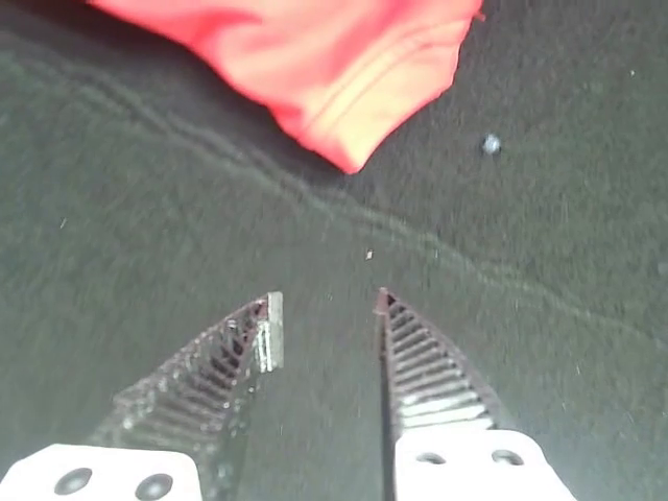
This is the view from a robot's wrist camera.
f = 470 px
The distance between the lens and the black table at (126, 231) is 24.0 cm.
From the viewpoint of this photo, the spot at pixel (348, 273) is 22.5 cm away.
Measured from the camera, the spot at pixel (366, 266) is 22.3 cm away.
